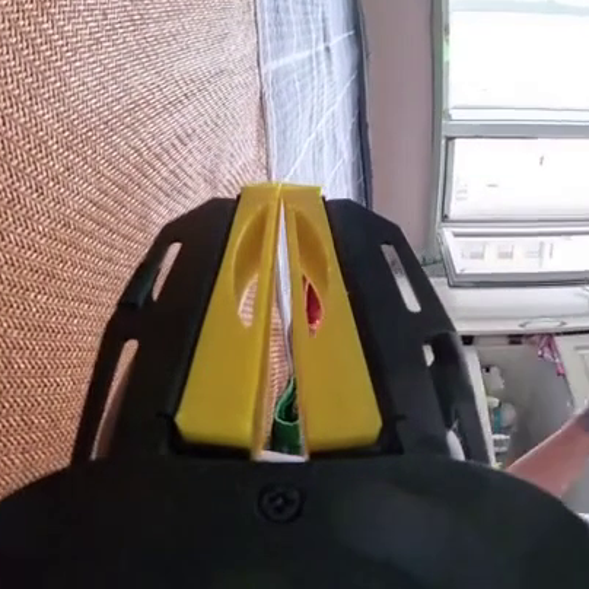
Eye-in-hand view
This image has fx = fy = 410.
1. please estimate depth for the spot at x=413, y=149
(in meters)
Roughly 3.877 meters.
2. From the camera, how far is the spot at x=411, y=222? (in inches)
Estimated at 173.2 inches.
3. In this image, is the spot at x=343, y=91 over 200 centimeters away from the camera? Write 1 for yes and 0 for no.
1
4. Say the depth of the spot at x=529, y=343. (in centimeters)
I'd estimate 331.0 centimeters.
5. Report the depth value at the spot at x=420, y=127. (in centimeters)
The depth is 370.2 centimeters.
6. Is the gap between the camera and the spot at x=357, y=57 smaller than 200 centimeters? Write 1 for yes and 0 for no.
0
